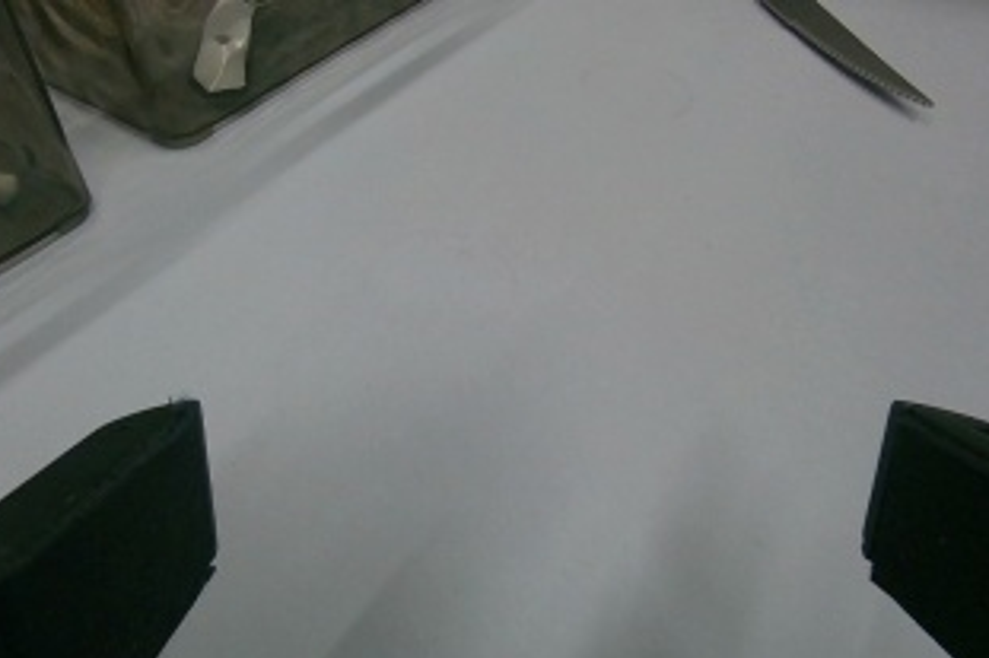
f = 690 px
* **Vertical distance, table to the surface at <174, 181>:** 0 millimeters
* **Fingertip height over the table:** 35 millimeters
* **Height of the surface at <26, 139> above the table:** 27 millimeters
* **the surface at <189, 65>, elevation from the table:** 23 millimeters
